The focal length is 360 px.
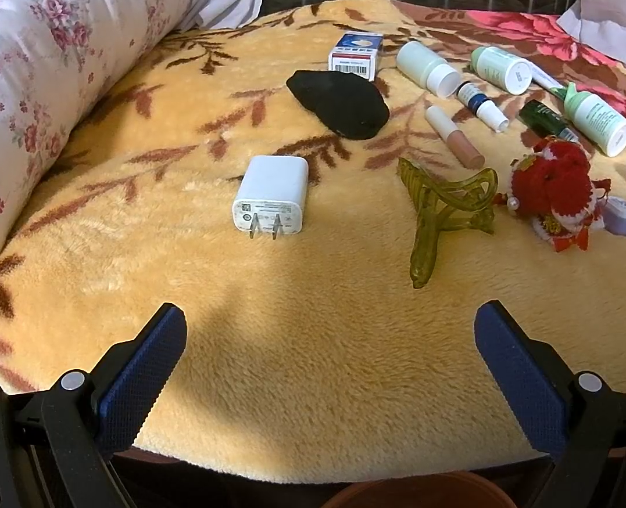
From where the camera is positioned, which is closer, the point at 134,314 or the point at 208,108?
the point at 134,314

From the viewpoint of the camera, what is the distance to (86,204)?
224 millimetres

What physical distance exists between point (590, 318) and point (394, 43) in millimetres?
454

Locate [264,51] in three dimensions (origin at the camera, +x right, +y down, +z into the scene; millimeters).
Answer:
(-72, -282, 441)

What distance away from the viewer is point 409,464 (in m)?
0.139

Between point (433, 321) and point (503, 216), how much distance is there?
3.57 inches

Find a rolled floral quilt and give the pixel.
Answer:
(10, 76)

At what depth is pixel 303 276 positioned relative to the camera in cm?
18.0

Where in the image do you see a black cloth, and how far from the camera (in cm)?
[338, 102], 27.1 cm

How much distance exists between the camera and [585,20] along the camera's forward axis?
440 millimetres

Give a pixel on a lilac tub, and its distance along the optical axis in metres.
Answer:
(624, 216), 0.167 metres

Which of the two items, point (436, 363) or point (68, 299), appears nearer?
point (436, 363)

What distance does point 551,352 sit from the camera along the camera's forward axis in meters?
0.076

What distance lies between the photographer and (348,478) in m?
0.143

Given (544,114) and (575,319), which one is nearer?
(575,319)

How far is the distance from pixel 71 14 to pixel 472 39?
22.04 inches

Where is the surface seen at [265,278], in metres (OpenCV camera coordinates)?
(-0.024, 0.013, 0.180)

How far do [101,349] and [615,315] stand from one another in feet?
0.865

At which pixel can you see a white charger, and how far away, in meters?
(271, 195), 0.195 meters

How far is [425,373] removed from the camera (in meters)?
0.143

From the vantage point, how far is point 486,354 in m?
0.099

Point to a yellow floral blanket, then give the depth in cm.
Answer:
[329, 355], 15.4 cm

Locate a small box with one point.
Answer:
[356,58]
